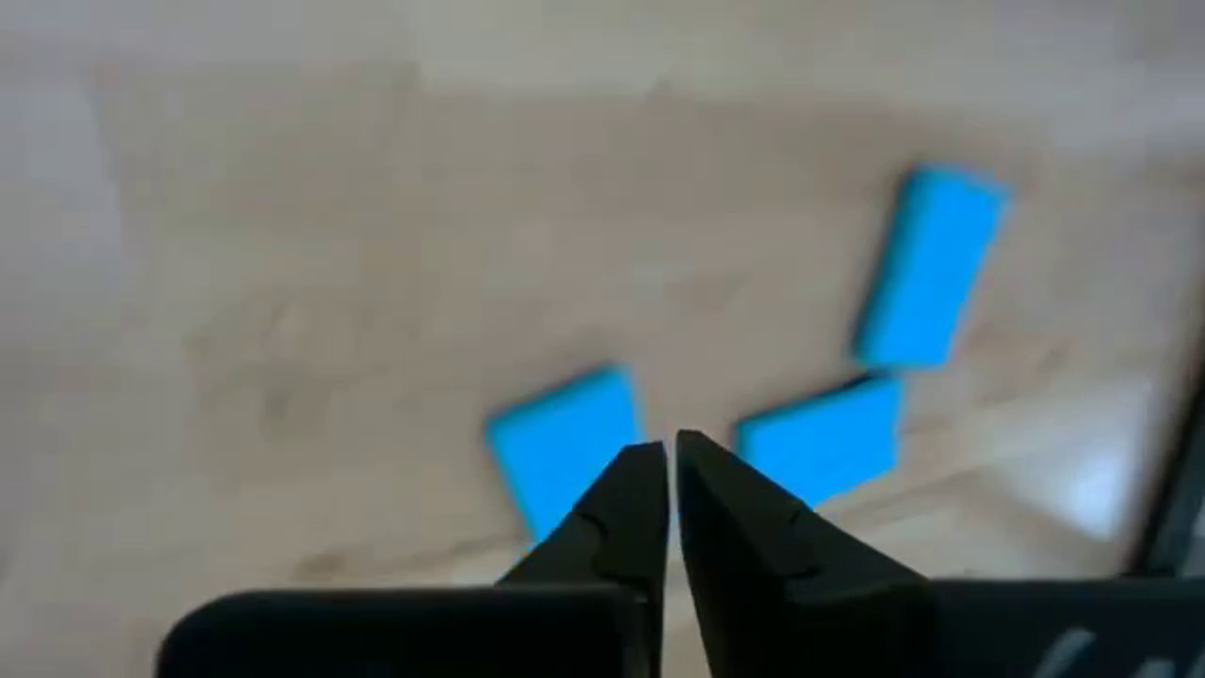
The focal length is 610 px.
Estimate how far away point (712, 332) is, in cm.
29.9
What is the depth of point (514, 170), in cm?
23.1
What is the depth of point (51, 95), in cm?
16.6
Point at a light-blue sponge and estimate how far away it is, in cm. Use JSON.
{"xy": [951, 204], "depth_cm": 32.3}
